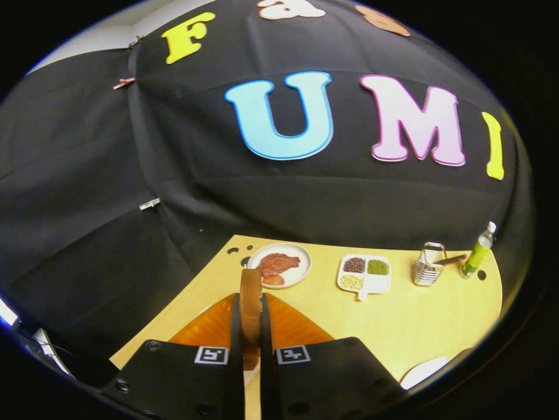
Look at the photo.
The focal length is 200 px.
Question: Is distance camera to point [370, 125] smaller than 30 centimeters? Yes or no?
Answer: no

Question: Is the round white plate near [305, 263] or the white divided dish near [366, 286] the nearer one?
Answer: The white divided dish, it seems.

Question: Distance from camera to point [192, 182]: does it exceed 100 centimeters? Yes or no?
Answer: no

Question: Please compare point [305, 303] and point [122, 204] and say which is nearer to the camera.
Answer: Looks like point [305, 303].

